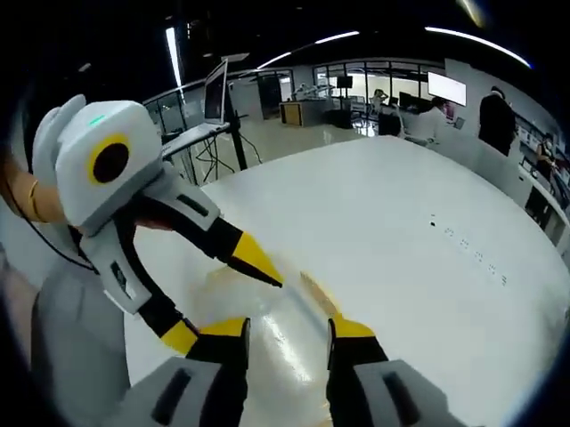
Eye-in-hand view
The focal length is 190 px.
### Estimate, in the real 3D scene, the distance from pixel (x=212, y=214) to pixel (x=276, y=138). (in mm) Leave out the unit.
3557

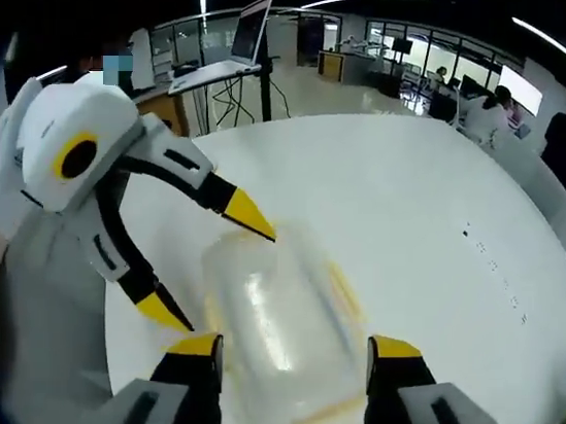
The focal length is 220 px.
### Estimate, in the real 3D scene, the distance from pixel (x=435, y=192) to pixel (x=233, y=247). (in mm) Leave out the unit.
390

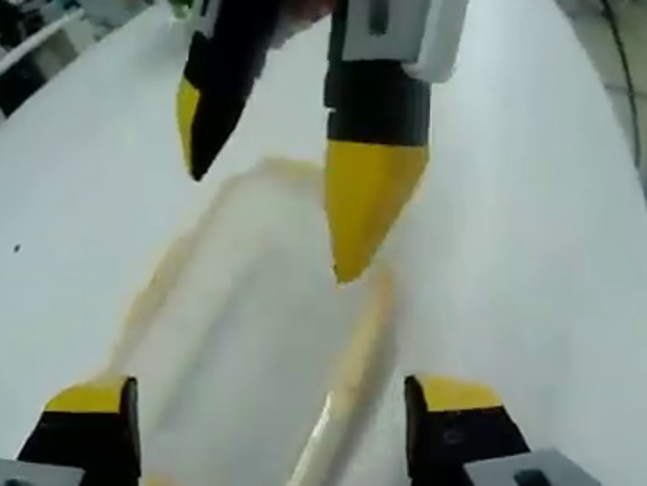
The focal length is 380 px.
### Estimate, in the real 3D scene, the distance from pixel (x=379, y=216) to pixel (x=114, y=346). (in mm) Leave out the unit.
225

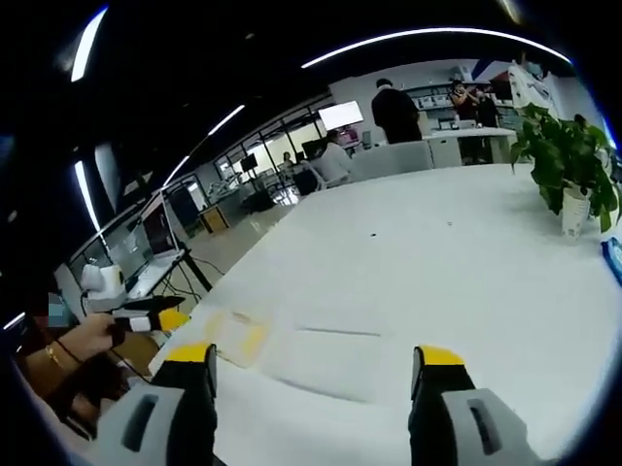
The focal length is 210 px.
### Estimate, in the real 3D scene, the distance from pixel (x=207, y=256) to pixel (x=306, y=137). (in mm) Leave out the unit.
3651

